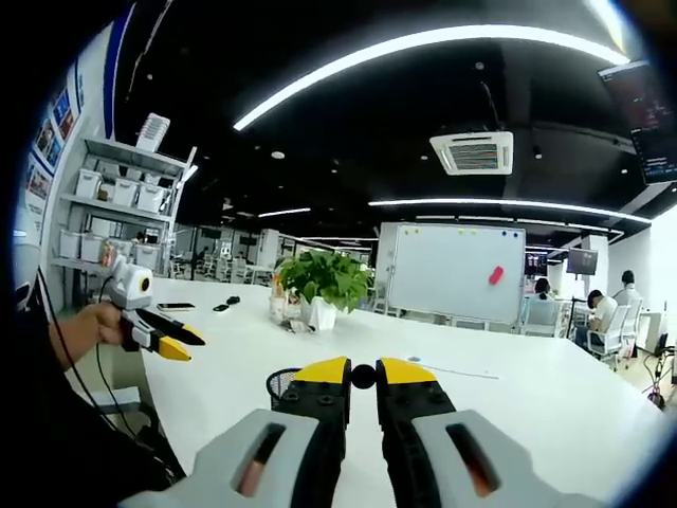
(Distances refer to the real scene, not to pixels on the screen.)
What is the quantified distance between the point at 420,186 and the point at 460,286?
288.7cm

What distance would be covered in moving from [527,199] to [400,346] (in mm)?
4139

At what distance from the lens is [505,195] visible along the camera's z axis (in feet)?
10.696

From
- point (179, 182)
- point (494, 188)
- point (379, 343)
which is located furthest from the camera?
point (494, 188)

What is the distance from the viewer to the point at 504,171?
7.536 ft

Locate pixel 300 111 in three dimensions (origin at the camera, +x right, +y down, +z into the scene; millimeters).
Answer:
(-658, -1794, 2243)

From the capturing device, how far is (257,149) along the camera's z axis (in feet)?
10.126

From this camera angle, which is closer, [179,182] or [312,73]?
[312,73]

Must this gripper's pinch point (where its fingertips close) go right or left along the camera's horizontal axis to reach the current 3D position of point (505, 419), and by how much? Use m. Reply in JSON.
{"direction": "right", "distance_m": 0.254}

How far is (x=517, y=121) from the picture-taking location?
161.0 cm

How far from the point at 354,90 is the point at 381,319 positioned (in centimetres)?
220.6

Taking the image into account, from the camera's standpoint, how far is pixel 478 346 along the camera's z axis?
0.707 meters

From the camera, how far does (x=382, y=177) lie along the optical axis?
3649 mm

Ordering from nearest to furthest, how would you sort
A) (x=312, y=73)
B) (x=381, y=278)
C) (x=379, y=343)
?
(x=379, y=343) → (x=312, y=73) → (x=381, y=278)

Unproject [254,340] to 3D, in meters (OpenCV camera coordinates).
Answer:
(-0.290, 0.237, 0.567)

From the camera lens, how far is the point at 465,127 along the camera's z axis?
2041mm

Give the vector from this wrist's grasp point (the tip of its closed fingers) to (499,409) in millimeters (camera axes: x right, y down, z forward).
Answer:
(266, 233, 156)

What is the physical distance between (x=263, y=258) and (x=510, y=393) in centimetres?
553.7

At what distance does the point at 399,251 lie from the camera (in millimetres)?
1555

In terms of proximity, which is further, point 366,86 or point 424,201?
point 424,201

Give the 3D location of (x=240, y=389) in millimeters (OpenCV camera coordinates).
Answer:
(-201, 232, 305)

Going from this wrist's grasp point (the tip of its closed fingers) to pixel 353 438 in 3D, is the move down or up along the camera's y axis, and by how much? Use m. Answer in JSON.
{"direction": "down", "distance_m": 0.197}

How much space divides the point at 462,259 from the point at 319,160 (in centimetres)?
289.2

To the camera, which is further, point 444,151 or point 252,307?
point 444,151

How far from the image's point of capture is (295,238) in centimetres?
555.2

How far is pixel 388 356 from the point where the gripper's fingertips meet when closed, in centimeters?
53.3

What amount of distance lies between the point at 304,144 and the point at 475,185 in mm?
2861
